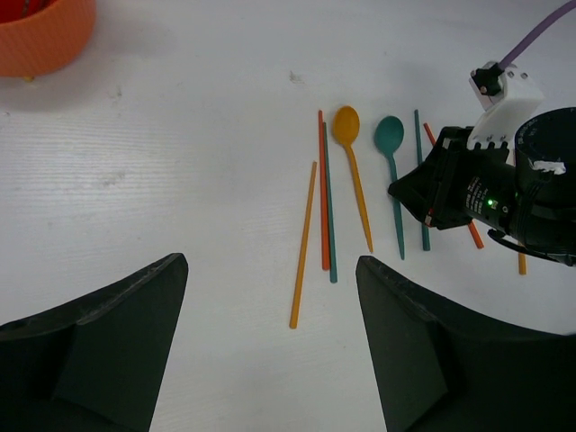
<question>Which object, the worktop at pixel column 181, row 162 or point column 433, row 103, has more distance to the camera?</question>
<answer>Point column 433, row 103</answer>
<question>Find the depth of the orange-red cup at pixel column 54, row 49. Report lengths in centimetres. Round it.</question>
<answer>~29 cm</answer>
<question>From where this photo was taken, how far away is point column 52, row 28? Report lengths in centimetres. Round it.</question>
<answer>~26 cm</answer>
<question>point column 389, row 36 further than 60 cm from cam
Answer yes or no.</question>
<answer>No</answer>
<question>Would point column 421, row 237 be farther from the viewpoint than point column 54, row 312? Answer yes or no.</question>
<answer>Yes</answer>
<question>Of point column 67, row 318 and point column 493, row 151, which is a longer way from the camera?</question>
<answer>Point column 493, row 151</answer>
